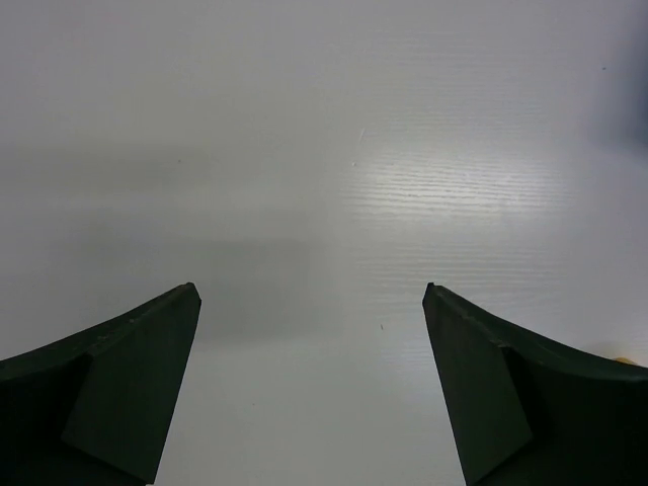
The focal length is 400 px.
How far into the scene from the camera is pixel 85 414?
81 mm

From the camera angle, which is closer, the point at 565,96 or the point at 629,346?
the point at 565,96

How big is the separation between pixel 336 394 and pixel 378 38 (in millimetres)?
251

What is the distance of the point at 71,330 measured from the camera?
27.3 cm

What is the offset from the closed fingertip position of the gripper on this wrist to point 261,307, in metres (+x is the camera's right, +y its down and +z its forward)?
(-0.040, 0.026, 0.131)

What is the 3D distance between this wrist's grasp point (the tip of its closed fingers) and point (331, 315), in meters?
0.14

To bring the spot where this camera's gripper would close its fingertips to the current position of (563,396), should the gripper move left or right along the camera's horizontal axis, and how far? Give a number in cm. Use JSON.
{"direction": "right", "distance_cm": 4.4}

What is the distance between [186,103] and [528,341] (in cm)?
24.7

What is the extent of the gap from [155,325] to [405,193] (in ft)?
0.67

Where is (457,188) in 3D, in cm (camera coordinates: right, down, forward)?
(9.2, -3.9, 28.0)

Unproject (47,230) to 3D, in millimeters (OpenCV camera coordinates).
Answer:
(-188, -9, 263)

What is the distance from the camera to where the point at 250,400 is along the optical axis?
0.948ft

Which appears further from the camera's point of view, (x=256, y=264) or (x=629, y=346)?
(x=629, y=346)

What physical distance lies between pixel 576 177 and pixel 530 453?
0.27m

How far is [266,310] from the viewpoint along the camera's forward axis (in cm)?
28.1

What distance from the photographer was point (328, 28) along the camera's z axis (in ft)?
0.85

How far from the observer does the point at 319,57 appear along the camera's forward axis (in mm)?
262

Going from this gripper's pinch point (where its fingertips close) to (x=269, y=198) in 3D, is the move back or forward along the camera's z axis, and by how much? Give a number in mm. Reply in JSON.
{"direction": "forward", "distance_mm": 122}

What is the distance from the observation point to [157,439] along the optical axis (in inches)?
4.51

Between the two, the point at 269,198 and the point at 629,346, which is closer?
the point at 269,198

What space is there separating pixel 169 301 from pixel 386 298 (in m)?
0.19

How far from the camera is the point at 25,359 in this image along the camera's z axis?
0.264 ft

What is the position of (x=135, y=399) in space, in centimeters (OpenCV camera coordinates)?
(-5.0, 4.0, 10.1)

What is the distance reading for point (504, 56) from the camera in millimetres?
271

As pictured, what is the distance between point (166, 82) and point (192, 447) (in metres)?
0.26
